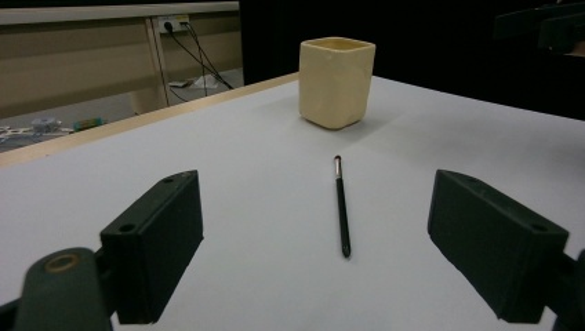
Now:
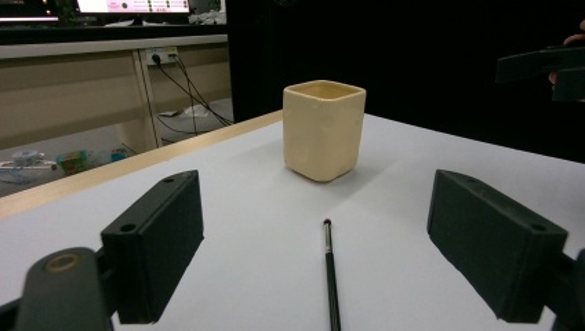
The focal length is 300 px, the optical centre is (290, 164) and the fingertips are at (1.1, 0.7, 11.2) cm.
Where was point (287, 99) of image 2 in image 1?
[303, 52]
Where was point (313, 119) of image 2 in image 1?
[327, 69]
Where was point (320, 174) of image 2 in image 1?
[332, 122]
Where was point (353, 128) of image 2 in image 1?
[363, 81]
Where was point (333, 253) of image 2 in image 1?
[342, 179]
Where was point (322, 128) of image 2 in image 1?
[335, 78]
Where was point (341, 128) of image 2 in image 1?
[352, 79]
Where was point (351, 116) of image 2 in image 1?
[361, 68]
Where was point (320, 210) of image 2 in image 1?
[331, 152]
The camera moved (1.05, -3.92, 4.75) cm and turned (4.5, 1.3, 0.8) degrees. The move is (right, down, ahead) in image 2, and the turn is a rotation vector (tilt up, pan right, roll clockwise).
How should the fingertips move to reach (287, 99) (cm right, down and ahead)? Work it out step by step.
Same point in image 1: (303, 52)
Lens distortion: small
Without the rotation = (303, 52) rotated by (-4.5, -1.3, -0.8) degrees = (295, 78)
Disparity in y = 78 - 99 = -21 px
Pixels from centre = 78 - 164 = -86 px
Depth = (focal length * move down - pixels from centre * move ahead) / disparity = (300 * (-3.92) - (-86) * 4.75) / (-21) = (-1176 - (-408.5)) / (-21) = -767.5 / (-21) = 36.5 cm
Right of the camera = (x - centre x) * depth / focal length = (287 - 290) * 36.5 / 300 = -0.4 cm
Down from the camera = (y - centre y) * depth / focal length = (99 - 164) * 36.5 / 300 = -7.9 cm
From the fingertips = (right, down, depth) - fingertips = (-0.4, -7.9, 36.5) - (1.1, 0.7, 11.2) = (-1.5, -8.6, 25.3) cm
Between the fingers? no
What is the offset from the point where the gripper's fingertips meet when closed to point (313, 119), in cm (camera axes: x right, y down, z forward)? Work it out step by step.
Same point in image 1: (327, 69)
Lens distortion: small
Without the rotation = (327, 69) rotated by (-4.5, -1.3, -0.8) degrees = (318, 94)
Disparity in y = 94 - 119 = -25 px
Pixels from centre = 94 - 164 = -70 px
Depth = (focal length * move down - pixels from centre * move ahead) / disparity = (300 * (-3.92) - (-70) * 4.75) / (-25) = (-1176 - (-332.5)) / (-25) = -843.5 / (-25) = 33.7 cm
Right of the camera = (x - centre x) * depth / focal length = (313 - 290) * 33.7 / 300 = 2.6 cm
Down from the camera = (y - centre y) * depth / focal length = (119 - 164) * 33.7 / 300 = -5.1 cm
From the fingertips = (right, down, depth) - fingertips = (2.6, -5.1, 33.7) - (1.1, 0.7, 11.2) = (1.5, -5.8, 22.5) cm
Between the fingers? no
